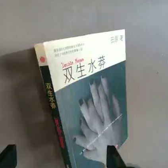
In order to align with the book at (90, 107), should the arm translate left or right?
I'm going with right.
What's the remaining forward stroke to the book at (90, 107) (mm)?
57 millimeters along the approach axis.
